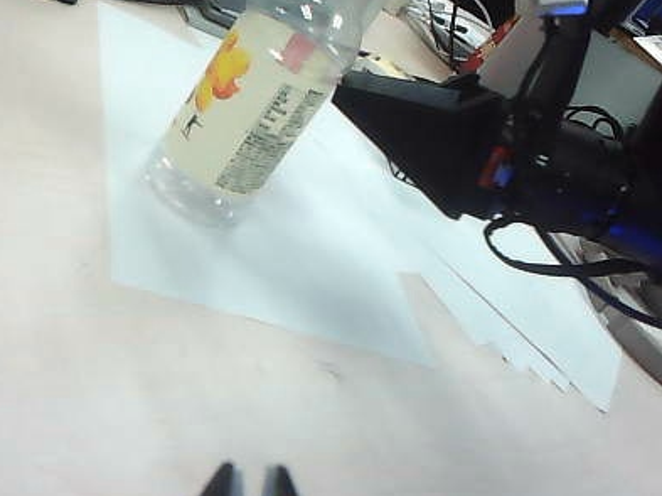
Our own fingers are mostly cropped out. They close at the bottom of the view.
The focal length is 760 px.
Prompt: Please estimate the fingertips' distance from the bottle. Give it in cm.
Response: 30.2

